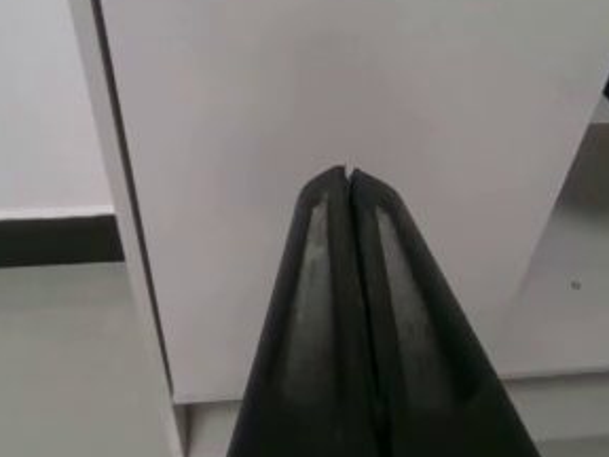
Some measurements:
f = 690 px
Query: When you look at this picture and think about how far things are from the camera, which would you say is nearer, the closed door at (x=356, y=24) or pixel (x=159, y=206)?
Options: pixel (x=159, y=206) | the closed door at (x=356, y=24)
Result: the closed door at (x=356, y=24)
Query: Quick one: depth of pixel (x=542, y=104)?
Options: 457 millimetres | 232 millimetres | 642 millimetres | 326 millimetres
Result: 326 millimetres
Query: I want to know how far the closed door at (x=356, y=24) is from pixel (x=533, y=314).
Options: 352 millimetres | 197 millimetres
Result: 352 millimetres
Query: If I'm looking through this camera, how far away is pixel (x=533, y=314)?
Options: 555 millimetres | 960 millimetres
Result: 555 millimetres
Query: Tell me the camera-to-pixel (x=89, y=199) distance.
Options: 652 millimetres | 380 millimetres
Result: 652 millimetres
